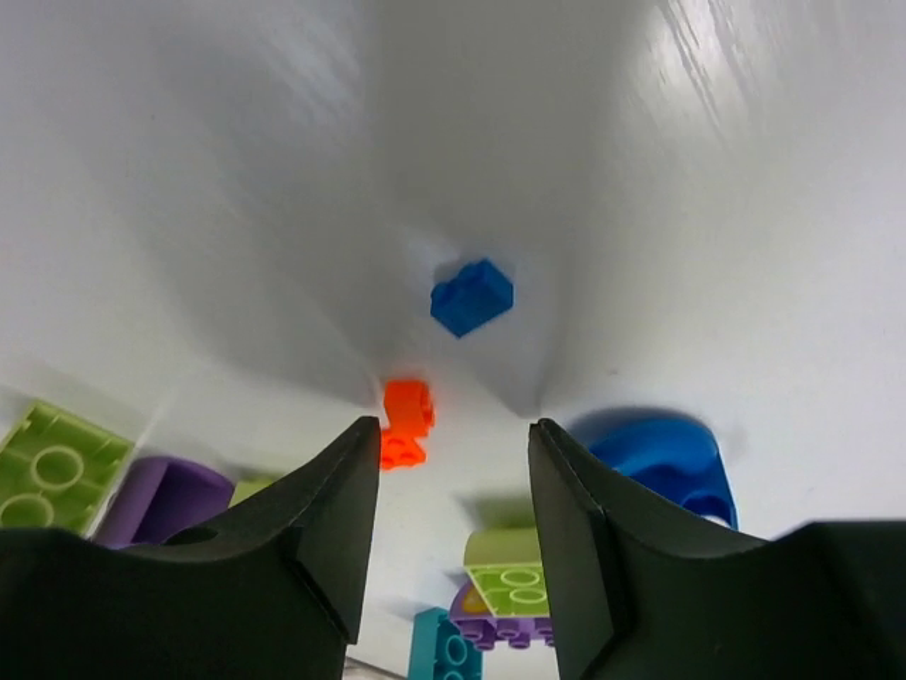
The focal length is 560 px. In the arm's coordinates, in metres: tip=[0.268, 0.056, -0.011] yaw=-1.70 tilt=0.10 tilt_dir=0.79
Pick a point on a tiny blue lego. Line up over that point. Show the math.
Tiny blue lego: at (476, 296)
Going straight down, the gripper lands at: (455, 404)
Gap right in the image ≈ 0.005 m
Gap up in the image ≈ 0.045 m
Image right, in the arm's axes = (cos(yaw), sin(yaw)) = (cos(-1.70), sin(-1.70)) = (-0.129, -0.992)
Image up, in the arm's axes = (-sin(yaw), cos(yaw)) = (0.992, -0.129)
Move = gap right · image right + gap up · image up = 0.005 · (-0.129, -0.992) + 0.045 · (0.992, -0.129) = (0.044, -0.011) m
Goal = tip + move = (0.268, 0.056) + (0.044, -0.011) = (0.312, 0.045) m
Length of the move = √(0.044² + (-0.011)²) = 0.045 m
Lined up before the move (within 0.02 m)? 0.045 ≥ 0.02, so no
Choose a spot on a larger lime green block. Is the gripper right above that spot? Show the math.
Larger lime green block: at (61, 461)
Going straight down, the gripper lands at: (455, 404)
Gap right in the image ≈ -0.118 m
Gap up in the image ≈ -0.021 m
Image right, in the arm's axes = (cos(yaw), sin(yaw)) = (cos(-1.70), sin(-1.70)) = (-0.129, -0.992)
Image up, in the arm's axes = (-sin(yaw), cos(yaw)) = (0.992, -0.129)
Move = gap right · image right + gap up · image up = -0.118 · (-0.129, -0.992) + (-0.021) · (0.992, -0.129) = (-0.006, 0.120) m
Goal = tip + move = (0.268, 0.056) + (-0.006, 0.120) = (0.262, 0.176) m
Length of the move = √((-0.006)² + 0.120²) = 0.120 m
Lined up (within 0.02 m)? 0.120 ≥ 0.02, so no
